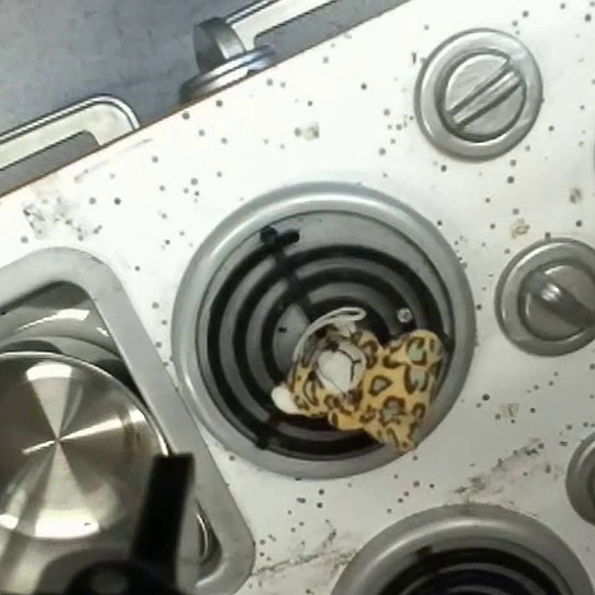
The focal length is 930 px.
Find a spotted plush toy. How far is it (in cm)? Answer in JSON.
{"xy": [361, 384], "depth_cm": 38.8}
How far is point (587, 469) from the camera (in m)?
0.42
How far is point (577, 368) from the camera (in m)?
0.41
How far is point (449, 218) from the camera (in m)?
0.39
